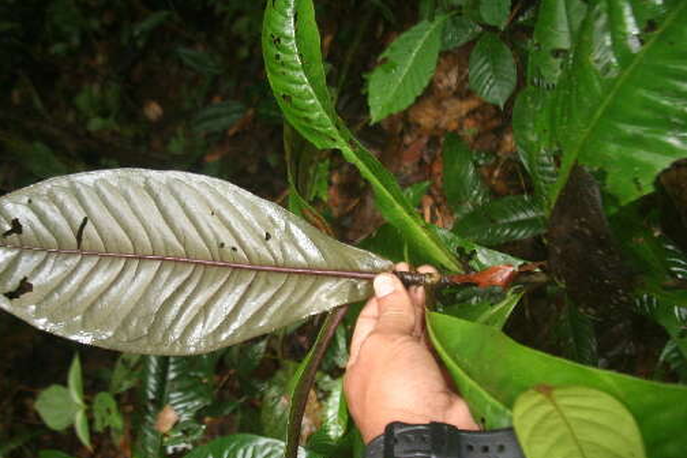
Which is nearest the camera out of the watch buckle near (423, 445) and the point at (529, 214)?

The watch buckle near (423, 445)

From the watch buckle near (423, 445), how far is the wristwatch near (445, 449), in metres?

0.013 m

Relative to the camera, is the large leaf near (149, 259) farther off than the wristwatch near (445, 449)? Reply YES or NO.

YES

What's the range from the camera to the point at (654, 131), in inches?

12.0 in

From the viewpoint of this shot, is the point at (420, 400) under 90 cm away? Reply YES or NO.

YES

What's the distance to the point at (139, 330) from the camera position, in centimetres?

38.6 cm

